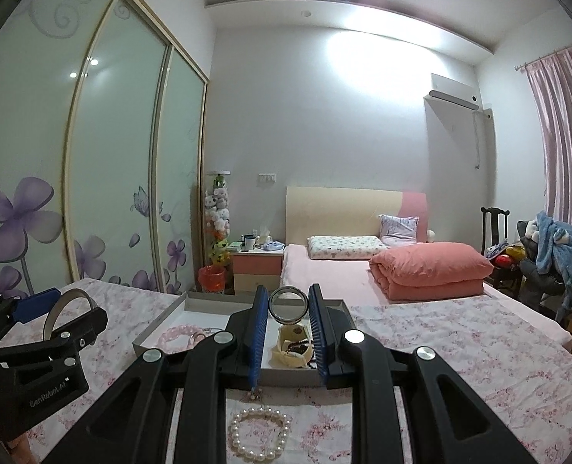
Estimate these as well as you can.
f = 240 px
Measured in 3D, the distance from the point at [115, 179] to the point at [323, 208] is 1756mm.
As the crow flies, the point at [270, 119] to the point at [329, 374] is 2434mm.
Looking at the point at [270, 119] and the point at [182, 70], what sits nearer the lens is the point at [182, 70].
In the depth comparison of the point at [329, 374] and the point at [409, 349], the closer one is the point at [329, 374].
